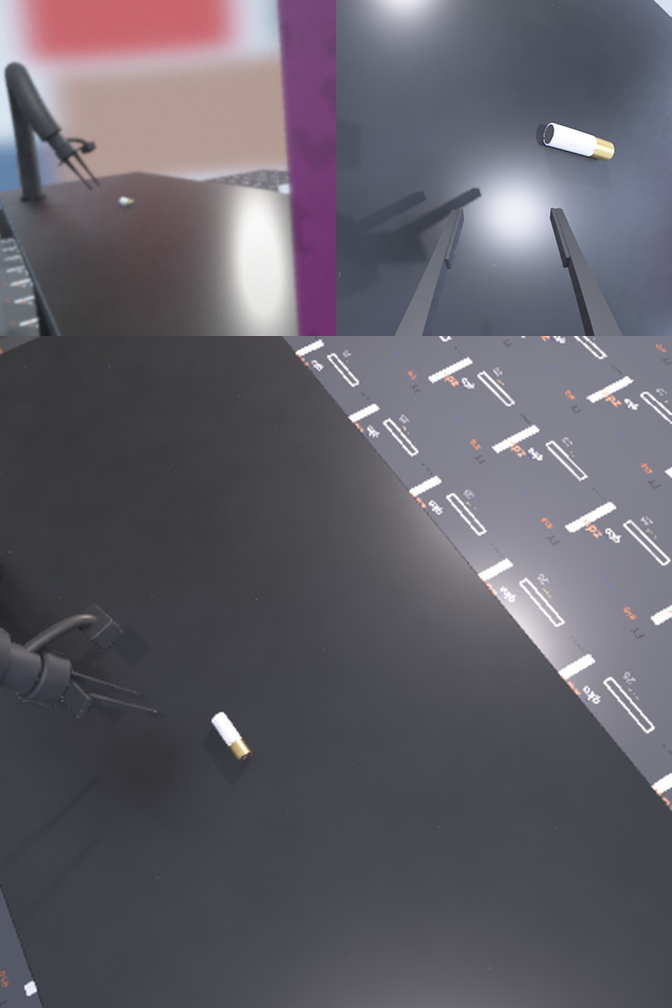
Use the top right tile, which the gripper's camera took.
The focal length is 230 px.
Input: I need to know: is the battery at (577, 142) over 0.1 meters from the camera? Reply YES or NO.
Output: YES
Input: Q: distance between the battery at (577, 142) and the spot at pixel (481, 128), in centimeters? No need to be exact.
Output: 8 centimeters
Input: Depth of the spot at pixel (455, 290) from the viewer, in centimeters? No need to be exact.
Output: 15 centimeters
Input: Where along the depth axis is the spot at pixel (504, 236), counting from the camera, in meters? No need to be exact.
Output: 0.17 meters
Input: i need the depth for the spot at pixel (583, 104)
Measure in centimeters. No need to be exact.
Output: 20 centimeters
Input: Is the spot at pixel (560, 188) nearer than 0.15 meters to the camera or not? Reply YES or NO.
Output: NO
